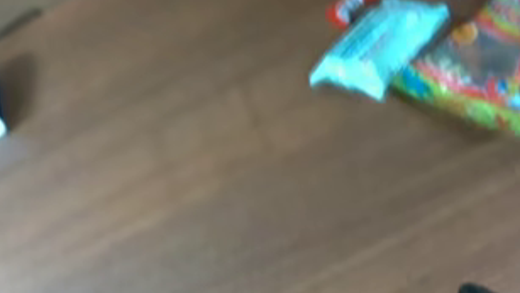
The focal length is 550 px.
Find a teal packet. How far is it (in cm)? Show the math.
Location: (398, 26)
Edges: (354, 25), (404, 66)
Size in pixels = √((404 - 354)² + (66 - 25)²) = 65 px
Physical size ≈ 6.4 cm
Depth = focal length × physical size / size in pixels = 550 × 6.4 / 65 = 54.2 cm
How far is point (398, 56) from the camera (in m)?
0.51
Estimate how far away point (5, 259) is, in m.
0.60
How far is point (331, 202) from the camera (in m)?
0.50
